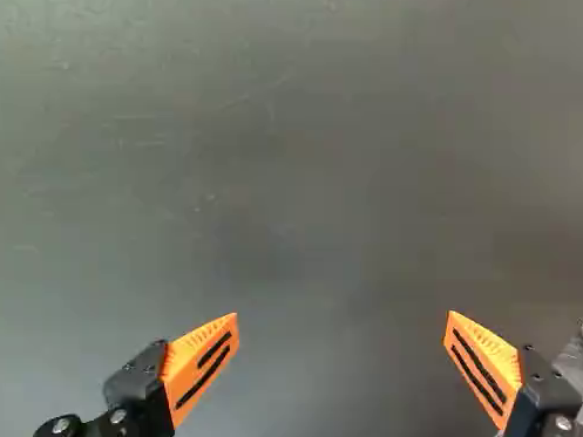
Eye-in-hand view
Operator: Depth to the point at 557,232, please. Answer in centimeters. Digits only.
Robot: 29.5
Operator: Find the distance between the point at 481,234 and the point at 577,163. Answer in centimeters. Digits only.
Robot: 12.0
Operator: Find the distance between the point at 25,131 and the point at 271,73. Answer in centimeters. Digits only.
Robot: 16.2
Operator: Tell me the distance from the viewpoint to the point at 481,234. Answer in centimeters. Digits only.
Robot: 28.4
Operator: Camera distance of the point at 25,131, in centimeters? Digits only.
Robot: 20.9
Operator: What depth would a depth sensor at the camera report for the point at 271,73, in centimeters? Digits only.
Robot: 20.7
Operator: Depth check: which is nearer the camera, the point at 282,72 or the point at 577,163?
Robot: point at 282,72
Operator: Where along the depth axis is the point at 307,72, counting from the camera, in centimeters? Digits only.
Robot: 20.8
